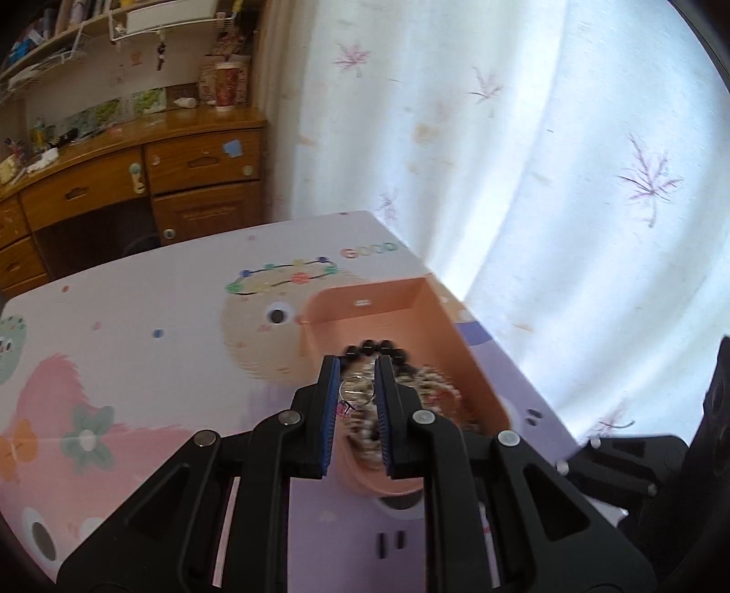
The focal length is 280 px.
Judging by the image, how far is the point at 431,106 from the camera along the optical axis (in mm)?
276

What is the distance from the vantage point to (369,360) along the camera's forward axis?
24.1 cm

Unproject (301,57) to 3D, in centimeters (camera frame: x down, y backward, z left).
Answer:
(-41.4, -37.5, 10.2)

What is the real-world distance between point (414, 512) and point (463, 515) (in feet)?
0.572

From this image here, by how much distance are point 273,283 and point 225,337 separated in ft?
0.293

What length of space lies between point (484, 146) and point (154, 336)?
0.433 meters

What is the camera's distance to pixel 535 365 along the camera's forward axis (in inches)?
10.59

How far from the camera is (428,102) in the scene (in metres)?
0.277

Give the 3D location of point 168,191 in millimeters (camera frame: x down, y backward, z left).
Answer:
(-272, -640, 546)

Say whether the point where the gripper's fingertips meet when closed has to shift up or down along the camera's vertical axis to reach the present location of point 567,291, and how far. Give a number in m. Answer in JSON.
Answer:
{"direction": "up", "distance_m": 0.030}

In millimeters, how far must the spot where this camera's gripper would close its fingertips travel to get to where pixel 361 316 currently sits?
169

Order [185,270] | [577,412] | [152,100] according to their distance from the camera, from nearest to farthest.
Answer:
1. [577,412]
2. [185,270]
3. [152,100]

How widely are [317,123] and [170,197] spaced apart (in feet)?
1.753

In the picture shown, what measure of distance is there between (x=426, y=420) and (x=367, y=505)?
0.494ft

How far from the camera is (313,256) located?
0.366 m

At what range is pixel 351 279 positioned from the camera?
13.62 inches

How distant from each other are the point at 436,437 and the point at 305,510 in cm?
15.9

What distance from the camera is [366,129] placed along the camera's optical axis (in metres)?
0.429

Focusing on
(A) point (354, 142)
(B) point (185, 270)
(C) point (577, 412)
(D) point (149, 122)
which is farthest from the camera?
(D) point (149, 122)

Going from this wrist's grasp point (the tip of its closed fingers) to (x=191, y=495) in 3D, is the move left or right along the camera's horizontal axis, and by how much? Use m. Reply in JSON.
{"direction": "left", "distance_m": 0.037}

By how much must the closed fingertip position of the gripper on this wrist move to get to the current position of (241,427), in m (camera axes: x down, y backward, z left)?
(0.081, -0.064, 0.096)

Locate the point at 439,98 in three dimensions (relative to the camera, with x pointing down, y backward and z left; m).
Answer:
(-0.220, -0.265, -0.095)

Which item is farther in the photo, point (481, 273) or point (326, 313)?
point (481, 273)

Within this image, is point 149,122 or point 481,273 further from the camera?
point 149,122

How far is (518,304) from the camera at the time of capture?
271 mm

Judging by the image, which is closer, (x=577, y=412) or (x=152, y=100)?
(x=577, y=412)

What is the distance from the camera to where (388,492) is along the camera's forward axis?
0.468ft
